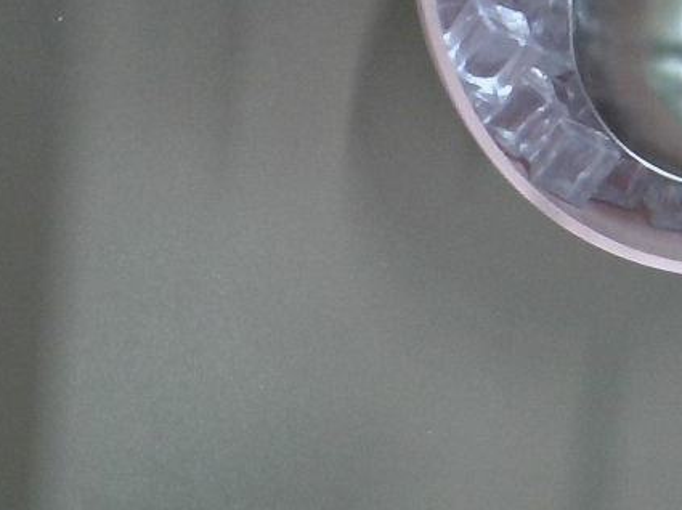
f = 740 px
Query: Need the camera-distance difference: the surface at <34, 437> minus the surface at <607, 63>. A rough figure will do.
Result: Something like 90 millimetres.
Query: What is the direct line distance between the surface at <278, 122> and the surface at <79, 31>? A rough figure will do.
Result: Close to 82 millimetres.
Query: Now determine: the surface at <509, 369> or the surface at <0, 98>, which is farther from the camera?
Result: The surface at <509, 369> is further away.
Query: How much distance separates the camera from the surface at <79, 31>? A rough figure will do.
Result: Close to 272 millimetres.
